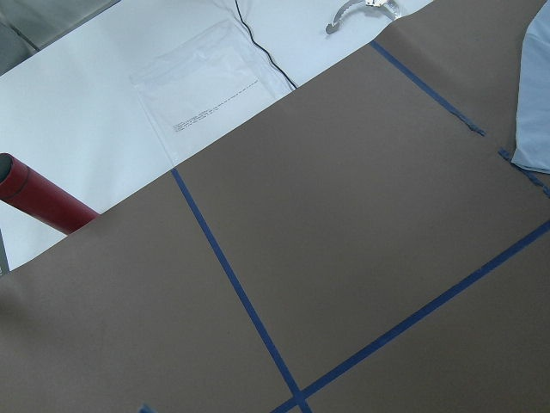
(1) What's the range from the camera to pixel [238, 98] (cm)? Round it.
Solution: 84cm
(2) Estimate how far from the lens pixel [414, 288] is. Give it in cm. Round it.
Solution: 50cm
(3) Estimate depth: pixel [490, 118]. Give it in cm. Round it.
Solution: 57cm
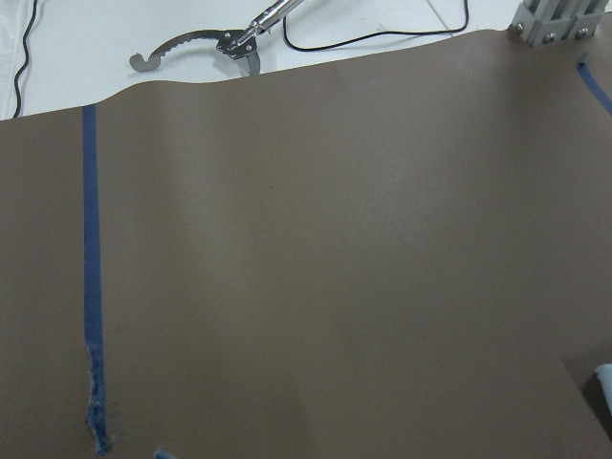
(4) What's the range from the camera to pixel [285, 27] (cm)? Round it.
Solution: 58cm
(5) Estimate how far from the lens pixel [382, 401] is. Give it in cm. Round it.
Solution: 24cm
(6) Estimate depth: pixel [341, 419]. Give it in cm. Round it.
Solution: 23cm
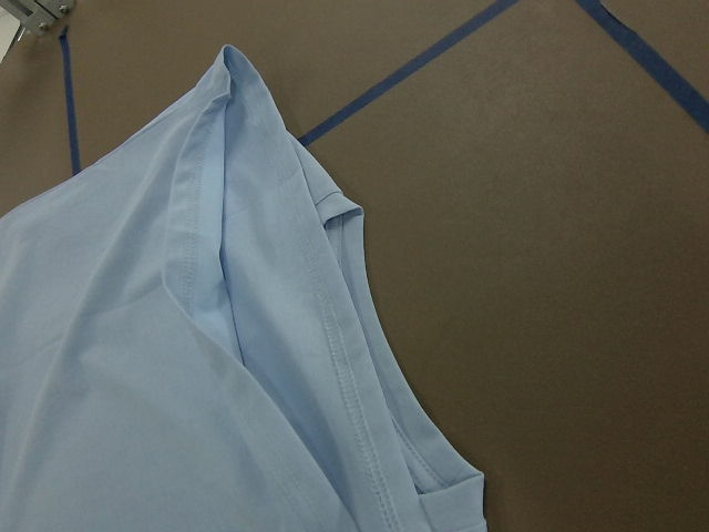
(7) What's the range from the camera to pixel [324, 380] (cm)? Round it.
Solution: 28cm
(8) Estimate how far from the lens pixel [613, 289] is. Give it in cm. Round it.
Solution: 23cm
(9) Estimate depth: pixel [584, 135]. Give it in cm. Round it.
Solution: 26cm
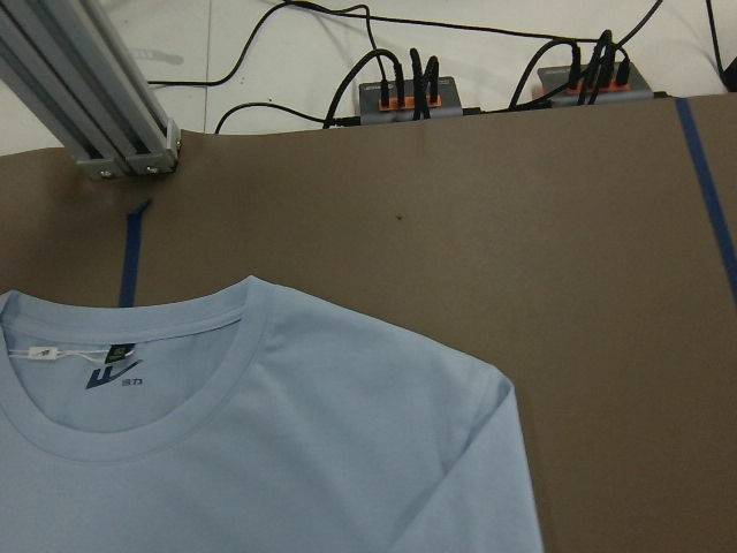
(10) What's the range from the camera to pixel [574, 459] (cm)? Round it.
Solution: 31cm
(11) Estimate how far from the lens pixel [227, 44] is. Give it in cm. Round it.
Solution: 57cm
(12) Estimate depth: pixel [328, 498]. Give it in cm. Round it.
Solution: 31cm
